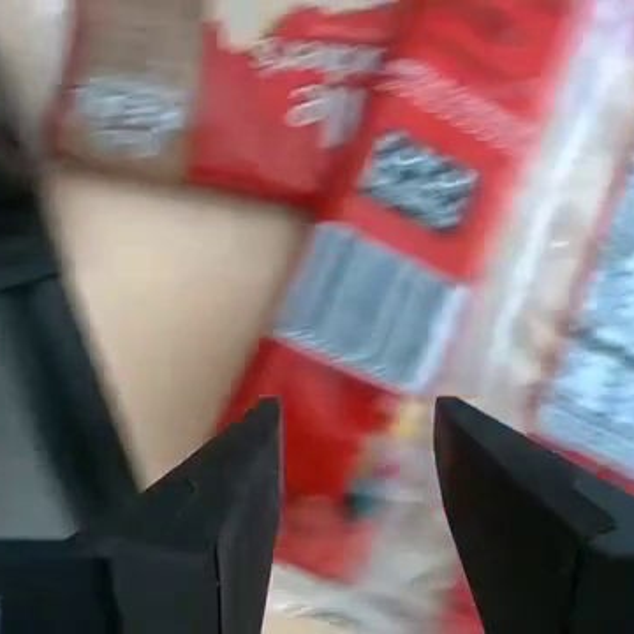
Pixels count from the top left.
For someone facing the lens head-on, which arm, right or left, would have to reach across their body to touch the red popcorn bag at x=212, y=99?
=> Left.
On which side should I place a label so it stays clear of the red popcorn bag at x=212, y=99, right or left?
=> Right.
